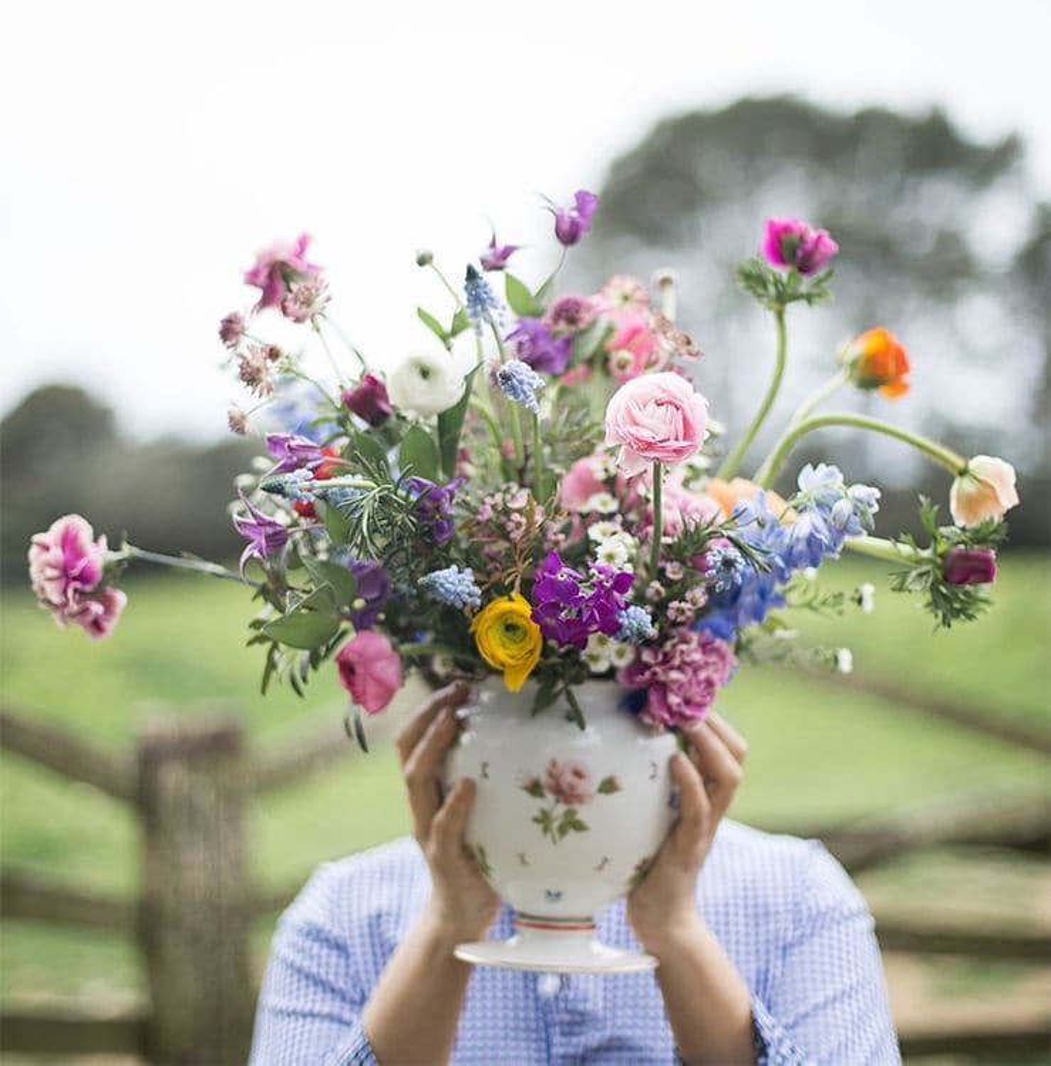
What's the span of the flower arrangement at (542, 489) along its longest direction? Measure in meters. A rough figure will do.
0.56
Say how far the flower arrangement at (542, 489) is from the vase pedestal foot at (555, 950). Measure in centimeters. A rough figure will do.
30
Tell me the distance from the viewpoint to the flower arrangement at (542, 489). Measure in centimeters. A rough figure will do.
127
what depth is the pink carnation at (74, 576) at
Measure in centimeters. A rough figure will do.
127
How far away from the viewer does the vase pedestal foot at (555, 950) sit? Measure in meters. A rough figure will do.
1.37
